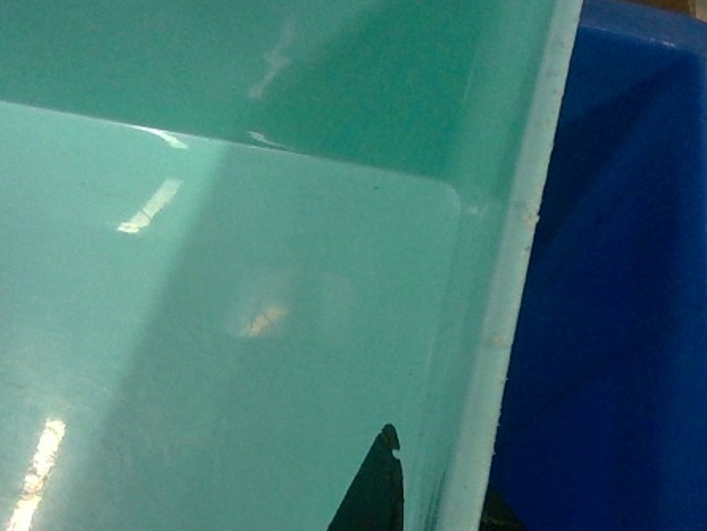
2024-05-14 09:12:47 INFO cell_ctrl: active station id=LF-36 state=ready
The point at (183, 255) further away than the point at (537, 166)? yep
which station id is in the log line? LF-36
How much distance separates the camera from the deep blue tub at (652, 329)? 19.0 cm
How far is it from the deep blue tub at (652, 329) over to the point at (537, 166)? 13.7 cm
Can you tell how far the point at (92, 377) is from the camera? 17.1 cm
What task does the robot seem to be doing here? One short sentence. The gripper seems to be reaching into or hovering over a bin, possibly for picking or placing, but nothing is being held in view.
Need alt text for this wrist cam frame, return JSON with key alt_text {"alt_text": "Close-up looking into an empty teal plastic bin beside a dark blue one, with a dark gripper tip at the bottom edge"}
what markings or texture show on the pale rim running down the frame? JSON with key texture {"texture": "slightly rough edge with small nicks and a few brownish specks"}
